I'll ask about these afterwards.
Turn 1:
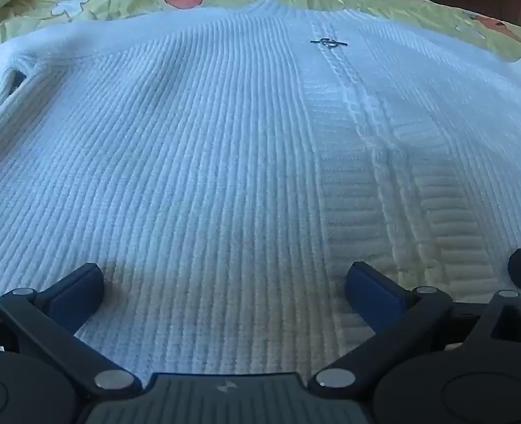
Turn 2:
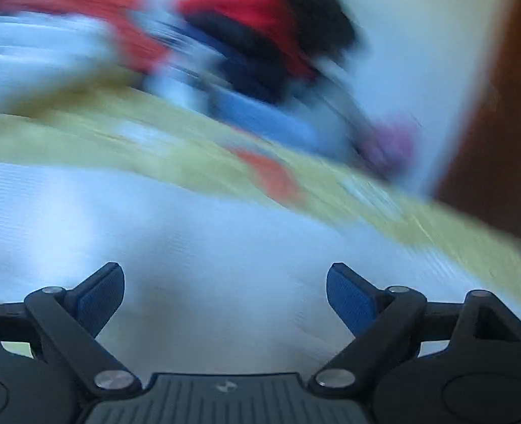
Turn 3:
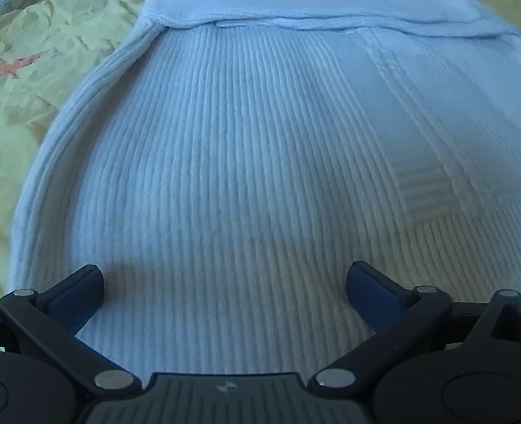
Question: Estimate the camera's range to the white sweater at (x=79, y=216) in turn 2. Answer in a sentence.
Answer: Along the camera's viewing axis, the white sweater at (x=79, y=216) in turn 2 is 24.5cm out.

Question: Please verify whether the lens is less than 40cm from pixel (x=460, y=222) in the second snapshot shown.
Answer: Nope.

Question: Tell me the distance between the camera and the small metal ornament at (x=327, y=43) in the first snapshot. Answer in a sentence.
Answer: The camera is separated from the small metal ornament at (x=327, y=43) in the first snapshot by 34.6cm.

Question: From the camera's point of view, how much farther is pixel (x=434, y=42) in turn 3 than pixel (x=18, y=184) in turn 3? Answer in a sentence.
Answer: How much farther pixel (x=434, y=42) in turn 3 is than pixel (x=18, y=184) in turn 3 from the camera: 13.1cm.

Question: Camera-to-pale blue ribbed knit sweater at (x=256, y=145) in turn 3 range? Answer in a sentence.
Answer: The image puts the pale blue ribbed knit sweater at (x=256, y=145) in turn 3 at a depth of 20.5cm.

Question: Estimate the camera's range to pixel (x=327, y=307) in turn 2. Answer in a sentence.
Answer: The range from the camera to pixel (x=327, y=307) in turn 2 is 26.2cm.

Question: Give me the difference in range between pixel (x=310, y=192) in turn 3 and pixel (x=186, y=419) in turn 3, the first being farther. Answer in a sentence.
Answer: Subtracting the depth of pixel (x=186, y=419) in turn 3 from that of pixel (x=310, y=192) in turn 3 gives 12.9cm.

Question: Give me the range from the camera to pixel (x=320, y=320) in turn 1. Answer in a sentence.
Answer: The distance from the camera to pixel (x=320, y=320) in turn 1 is 13.6cm.

